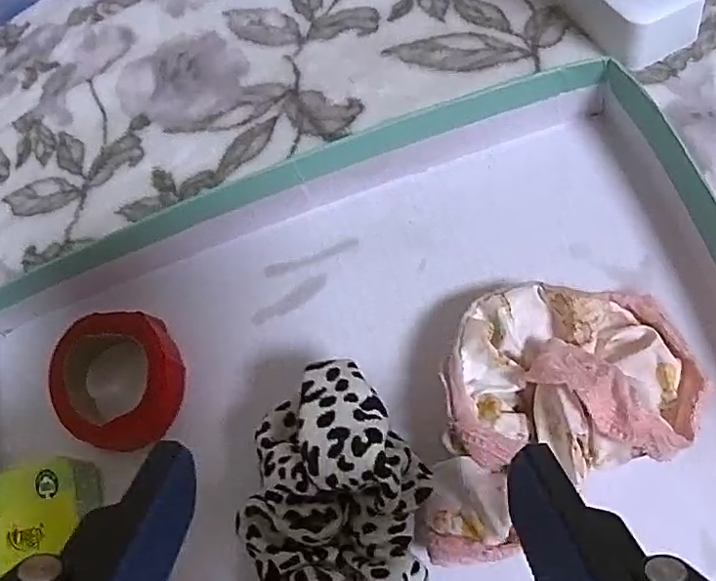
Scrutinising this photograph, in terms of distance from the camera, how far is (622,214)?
7.89 inches

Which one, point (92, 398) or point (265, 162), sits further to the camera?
point (265, 162)

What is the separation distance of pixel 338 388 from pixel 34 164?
9.43 inches

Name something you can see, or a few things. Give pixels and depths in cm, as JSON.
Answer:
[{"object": "pink scrunchie", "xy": [569, 376], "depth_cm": 15.3}, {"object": "tray", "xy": [691, 204], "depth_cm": 17.7}, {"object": "leopard scrunchie", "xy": [335, 532], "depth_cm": 15.8}]

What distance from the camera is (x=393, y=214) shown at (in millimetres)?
222

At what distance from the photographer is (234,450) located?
203 mm

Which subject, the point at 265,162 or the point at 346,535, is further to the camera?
the point at 265,162

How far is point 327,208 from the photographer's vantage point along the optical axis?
9.02 inches

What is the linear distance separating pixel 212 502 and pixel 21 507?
0.075 meters

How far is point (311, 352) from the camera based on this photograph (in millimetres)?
210

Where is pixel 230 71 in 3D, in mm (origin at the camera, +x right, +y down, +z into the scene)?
(-62, -107, 276)

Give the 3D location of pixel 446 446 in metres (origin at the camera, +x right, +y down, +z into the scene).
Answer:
(0.026, 0.045, 0.169)

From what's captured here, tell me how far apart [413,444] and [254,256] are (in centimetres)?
9.4

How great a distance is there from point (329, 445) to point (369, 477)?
13 mm

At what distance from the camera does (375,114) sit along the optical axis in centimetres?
24.4

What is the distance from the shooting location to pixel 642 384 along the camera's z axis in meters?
0.150

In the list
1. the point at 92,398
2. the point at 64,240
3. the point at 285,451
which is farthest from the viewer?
the point at 64,240

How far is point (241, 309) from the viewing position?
0.730 ft
